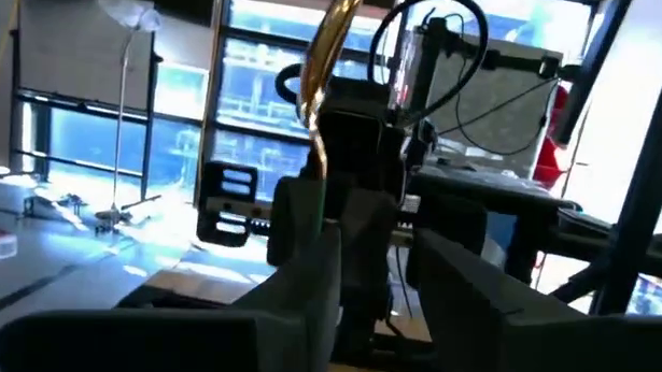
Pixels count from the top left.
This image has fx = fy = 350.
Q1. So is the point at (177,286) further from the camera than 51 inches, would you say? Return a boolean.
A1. false

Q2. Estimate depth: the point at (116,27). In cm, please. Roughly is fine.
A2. About 290 centimetres from the camera.

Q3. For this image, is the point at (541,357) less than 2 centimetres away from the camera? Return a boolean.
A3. false

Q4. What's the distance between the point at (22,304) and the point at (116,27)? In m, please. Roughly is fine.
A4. My estimate is 2.27 metres.

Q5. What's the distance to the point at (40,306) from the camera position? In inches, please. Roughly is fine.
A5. Looks like 66 inches.

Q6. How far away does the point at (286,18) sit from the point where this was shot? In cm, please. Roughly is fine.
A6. Maybe 305 centimetres.

